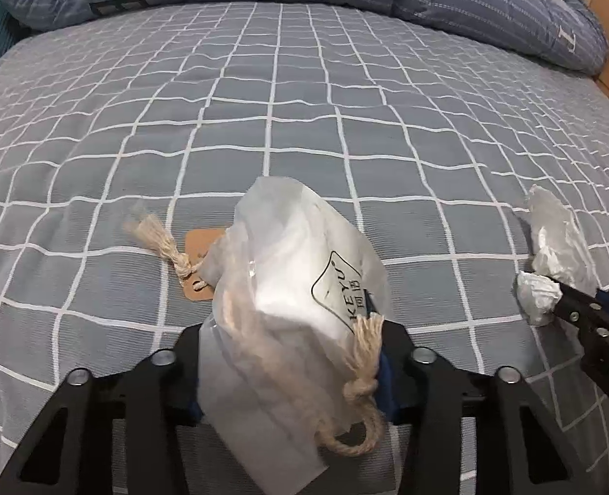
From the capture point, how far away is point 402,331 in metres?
0.094

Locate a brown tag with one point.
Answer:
(200,247)

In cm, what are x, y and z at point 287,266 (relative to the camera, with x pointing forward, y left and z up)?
(8.8, 0.5, -0.5)

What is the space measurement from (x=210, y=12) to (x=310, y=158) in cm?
45.3

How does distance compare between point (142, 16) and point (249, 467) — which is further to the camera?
point (142, 16)

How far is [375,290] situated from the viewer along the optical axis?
11.3 cm

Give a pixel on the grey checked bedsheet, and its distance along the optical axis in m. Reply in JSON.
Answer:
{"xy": [246, 105], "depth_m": 0.205}

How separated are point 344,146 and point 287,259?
122 millimetres

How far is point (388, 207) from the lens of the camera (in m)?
0.161

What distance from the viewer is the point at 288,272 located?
0.087 metres

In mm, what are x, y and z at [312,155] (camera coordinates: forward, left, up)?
(178, -5, 56)

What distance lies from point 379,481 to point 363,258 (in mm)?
92

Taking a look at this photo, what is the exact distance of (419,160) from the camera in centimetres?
18.6

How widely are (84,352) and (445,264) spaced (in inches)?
6.91

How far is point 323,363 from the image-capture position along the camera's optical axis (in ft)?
0.272

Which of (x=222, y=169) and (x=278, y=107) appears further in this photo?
(x=278, y=107)

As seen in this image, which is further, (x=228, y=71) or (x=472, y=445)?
(x=228, y=71)

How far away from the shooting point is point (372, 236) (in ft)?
0.490

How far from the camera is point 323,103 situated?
0.714 feet

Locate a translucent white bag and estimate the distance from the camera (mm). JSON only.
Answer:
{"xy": [295, 300], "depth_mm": 83}
